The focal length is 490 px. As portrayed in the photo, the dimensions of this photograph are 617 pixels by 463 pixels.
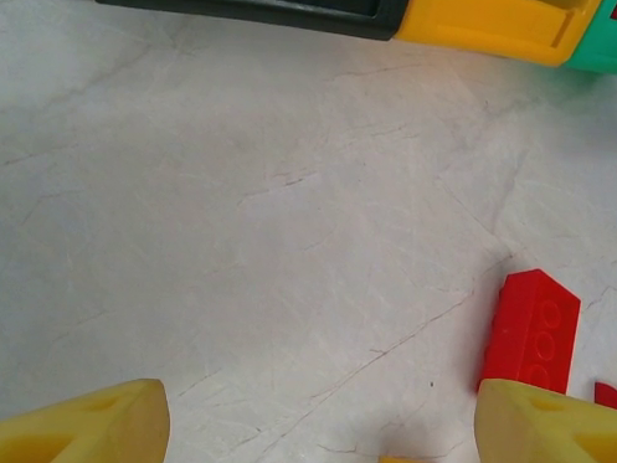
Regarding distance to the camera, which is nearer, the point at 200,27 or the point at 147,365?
the point at 147,365

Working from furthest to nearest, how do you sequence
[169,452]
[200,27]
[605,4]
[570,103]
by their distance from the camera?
[570,103]
[605,4]
[200,27]
[169,452]

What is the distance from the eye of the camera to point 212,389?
16.8cm

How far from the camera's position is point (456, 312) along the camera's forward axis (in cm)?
22.6

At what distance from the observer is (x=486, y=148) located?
263 mm

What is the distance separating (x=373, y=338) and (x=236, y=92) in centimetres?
11.6

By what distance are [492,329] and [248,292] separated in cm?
12.4

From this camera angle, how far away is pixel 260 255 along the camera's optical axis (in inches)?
7.40

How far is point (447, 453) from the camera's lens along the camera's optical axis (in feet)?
0.675

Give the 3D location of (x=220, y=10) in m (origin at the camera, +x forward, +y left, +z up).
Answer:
(0.173, 0.031, 0.079)

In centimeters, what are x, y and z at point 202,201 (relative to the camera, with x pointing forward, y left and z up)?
(18.3, 3.9, 1.1)

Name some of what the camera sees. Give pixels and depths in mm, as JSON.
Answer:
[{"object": "red brick", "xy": [530, 328], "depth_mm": 213}]

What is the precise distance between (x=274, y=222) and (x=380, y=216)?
2.05 inches

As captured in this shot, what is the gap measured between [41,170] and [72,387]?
7.0cm

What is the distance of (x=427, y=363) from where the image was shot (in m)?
0.212

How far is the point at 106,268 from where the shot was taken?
0.531 feet

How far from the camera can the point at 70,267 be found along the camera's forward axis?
0.157 metres

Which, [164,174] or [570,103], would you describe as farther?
[570,103]
